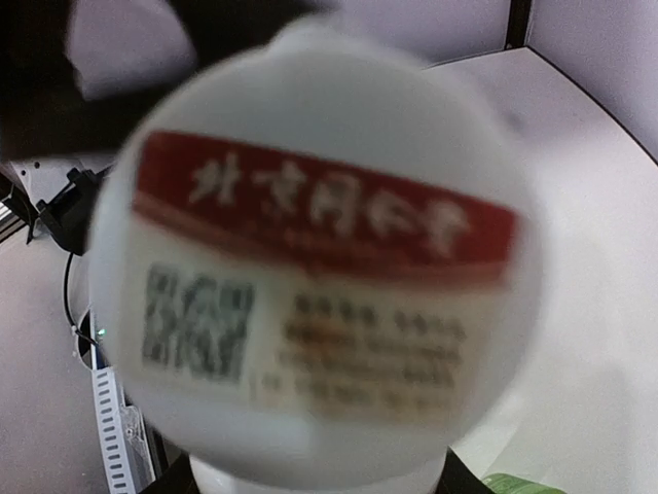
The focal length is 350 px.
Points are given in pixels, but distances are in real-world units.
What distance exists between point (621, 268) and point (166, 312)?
438 millimetres

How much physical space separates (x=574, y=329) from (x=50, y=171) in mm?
534

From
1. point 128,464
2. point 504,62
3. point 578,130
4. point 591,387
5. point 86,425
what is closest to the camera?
point 591,387

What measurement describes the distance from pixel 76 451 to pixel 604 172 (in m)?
0.753

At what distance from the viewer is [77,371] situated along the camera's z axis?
0.355 metres

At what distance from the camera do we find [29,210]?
49.5 cm

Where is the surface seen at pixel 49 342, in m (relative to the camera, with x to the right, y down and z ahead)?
(-0.381, 0.133, 0.383)

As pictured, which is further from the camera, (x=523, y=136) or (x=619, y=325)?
(x=523, y=136)

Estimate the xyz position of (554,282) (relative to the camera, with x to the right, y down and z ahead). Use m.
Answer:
(0.242, 0.036, 0.307)

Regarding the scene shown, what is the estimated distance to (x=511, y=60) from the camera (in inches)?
19.49

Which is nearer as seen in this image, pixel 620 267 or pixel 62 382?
pixel 620 267

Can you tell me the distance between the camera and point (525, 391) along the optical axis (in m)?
0.264

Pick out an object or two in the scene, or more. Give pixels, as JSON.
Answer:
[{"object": "white bottle", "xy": [320, 268]}]

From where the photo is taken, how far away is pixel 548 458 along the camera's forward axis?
0.228m

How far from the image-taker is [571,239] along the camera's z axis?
325mm

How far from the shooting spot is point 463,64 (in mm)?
502

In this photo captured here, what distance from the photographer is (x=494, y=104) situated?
443mm

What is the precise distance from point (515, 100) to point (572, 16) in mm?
217
